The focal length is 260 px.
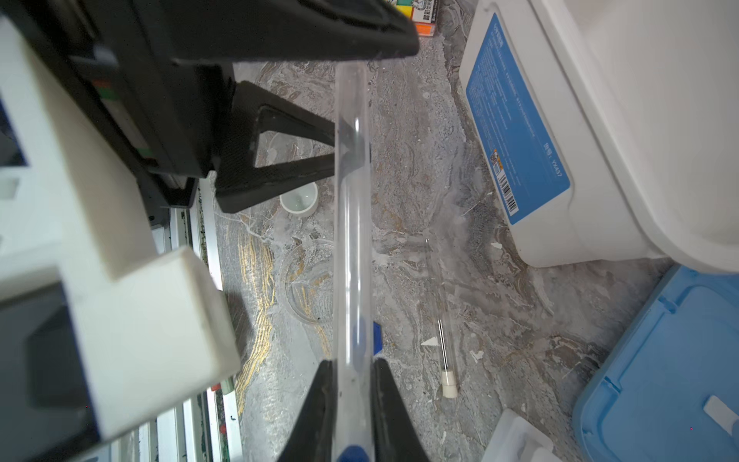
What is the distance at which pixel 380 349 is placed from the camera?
0.925ft

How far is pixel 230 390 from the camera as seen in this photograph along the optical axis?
282 millimetres

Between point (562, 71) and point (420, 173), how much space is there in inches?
6.70

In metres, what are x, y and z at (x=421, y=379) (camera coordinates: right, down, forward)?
(0.075, 0.153, 0.273)

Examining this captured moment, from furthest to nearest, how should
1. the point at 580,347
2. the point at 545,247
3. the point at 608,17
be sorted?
the point at 608,17, the point at 580,347, the point at 545,247

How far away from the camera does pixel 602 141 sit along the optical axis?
155mm

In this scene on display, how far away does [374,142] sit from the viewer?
354mm

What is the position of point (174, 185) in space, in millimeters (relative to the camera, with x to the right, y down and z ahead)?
(-80, -17, 118)

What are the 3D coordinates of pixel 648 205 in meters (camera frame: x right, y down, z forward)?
(0.158, -0.010, 0.137)

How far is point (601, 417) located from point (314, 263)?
1.063ft

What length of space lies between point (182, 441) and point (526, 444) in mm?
342

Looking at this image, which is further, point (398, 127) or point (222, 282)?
point (398, 127)

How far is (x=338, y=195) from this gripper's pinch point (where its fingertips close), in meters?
0.062

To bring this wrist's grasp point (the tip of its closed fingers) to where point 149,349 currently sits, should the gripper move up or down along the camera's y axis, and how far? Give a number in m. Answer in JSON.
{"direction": "up", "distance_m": 0.029}

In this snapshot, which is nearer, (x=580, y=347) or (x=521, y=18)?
(x=521, y=18)

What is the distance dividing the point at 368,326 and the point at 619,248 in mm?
196

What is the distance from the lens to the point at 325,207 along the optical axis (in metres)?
0.332

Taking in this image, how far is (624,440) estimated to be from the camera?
9.62 inches

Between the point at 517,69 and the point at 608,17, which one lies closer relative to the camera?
the point at 517,69

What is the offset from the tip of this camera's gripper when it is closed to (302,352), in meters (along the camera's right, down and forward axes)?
(-0.054, 0.081, 0.194)

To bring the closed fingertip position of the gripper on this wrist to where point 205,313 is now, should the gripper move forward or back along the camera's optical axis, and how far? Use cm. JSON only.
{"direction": "back", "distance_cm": 4.0}

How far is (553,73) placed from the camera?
7.53 inches

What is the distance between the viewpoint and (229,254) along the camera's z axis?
32.4cm

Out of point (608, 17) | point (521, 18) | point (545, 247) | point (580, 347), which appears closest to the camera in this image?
point (521, 18)

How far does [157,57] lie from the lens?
0.063 meters

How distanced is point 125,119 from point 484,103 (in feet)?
1.092

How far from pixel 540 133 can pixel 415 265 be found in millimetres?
169
